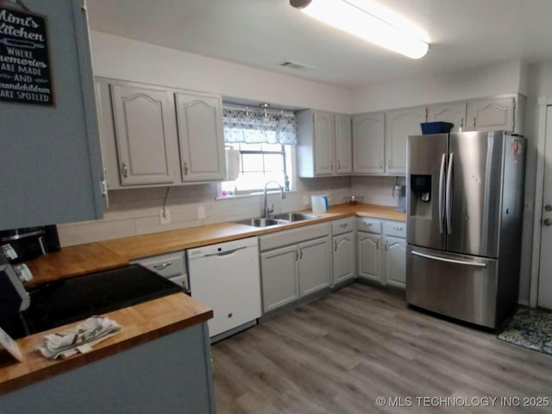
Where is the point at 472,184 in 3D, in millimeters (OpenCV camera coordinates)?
(1616, -188, 2635)

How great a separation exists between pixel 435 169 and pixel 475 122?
88cm

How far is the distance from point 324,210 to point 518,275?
80.9 inches

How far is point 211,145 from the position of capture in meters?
2.78

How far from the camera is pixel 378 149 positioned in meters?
3.95

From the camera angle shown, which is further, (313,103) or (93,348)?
(313,103)

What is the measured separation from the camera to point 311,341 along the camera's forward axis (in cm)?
268

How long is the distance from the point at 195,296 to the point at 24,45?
1993 millimetres

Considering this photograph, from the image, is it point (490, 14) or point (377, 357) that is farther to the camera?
point (377, 357)

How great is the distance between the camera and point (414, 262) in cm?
311

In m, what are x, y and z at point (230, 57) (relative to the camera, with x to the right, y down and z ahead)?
(-0.40, -1.32, 2.83)

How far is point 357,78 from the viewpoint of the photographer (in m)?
3.64

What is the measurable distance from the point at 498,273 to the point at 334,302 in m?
1.52

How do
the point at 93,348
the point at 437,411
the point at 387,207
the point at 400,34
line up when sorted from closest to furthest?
the point at 93,348
the point at 437,411
the point at 400,34
the point at 387,207

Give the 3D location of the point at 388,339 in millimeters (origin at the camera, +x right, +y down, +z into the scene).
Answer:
(938, 1103, 2664)

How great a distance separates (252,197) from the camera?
346 centimetres

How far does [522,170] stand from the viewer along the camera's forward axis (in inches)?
118

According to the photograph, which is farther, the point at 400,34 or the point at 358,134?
the point at 358,134

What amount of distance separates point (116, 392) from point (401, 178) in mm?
3740

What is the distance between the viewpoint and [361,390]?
208 cm

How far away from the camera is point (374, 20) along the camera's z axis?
6.67 ft

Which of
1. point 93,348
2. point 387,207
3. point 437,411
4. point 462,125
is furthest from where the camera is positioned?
point 387,207

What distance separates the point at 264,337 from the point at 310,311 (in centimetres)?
65
